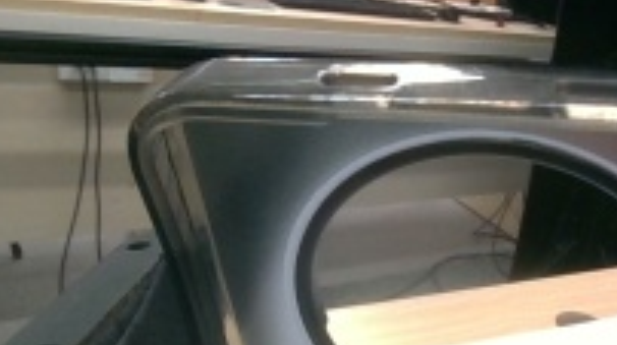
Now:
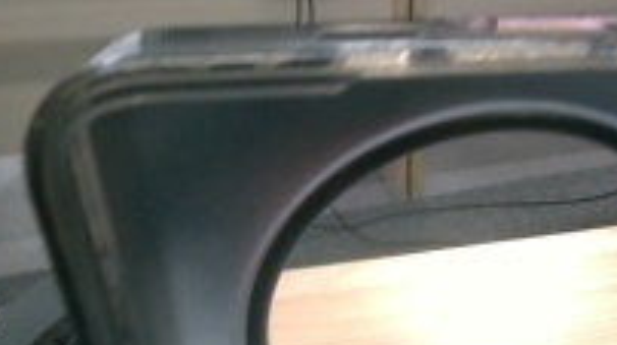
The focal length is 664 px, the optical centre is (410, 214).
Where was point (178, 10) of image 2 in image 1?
out of view
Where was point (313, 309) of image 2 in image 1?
out of view
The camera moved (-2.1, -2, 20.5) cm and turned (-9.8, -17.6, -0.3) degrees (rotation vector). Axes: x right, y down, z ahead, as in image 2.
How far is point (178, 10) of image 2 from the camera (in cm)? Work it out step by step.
Same point in image 1: out of view, so can't triangulate
Estimated depth ≈ 116.0 cm
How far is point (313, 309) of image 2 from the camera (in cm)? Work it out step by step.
Same point in image 1: out of view, so can't triangulate
Estimated depth ≈ 28.7 cm
